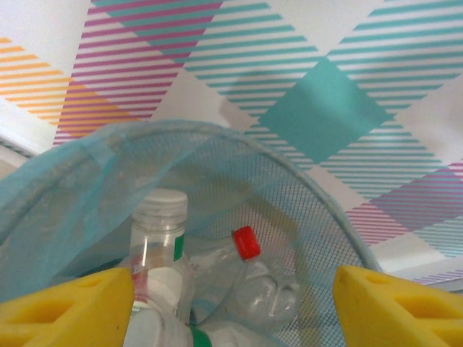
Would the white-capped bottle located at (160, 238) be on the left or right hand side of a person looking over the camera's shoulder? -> left
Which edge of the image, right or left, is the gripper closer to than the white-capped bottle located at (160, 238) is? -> right
